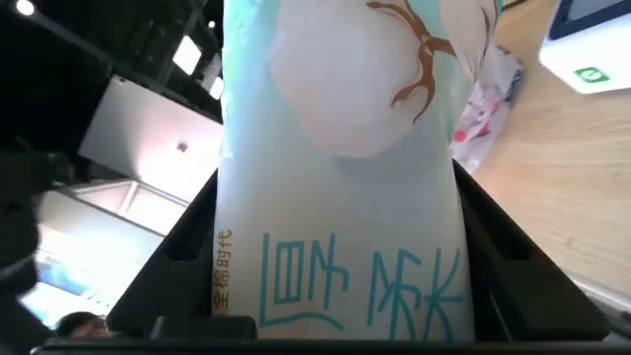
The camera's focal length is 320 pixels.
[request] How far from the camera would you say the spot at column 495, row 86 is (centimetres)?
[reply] 33.7 centimetres
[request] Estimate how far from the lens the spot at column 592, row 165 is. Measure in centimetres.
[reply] 21.8 centimetres
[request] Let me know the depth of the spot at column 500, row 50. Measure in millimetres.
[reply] 354 millimetres
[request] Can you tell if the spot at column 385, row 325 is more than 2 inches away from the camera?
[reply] yes
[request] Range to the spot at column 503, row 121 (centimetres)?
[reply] 33.4 centimetres
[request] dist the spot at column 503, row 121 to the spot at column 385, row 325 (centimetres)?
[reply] 32.6 centimetres
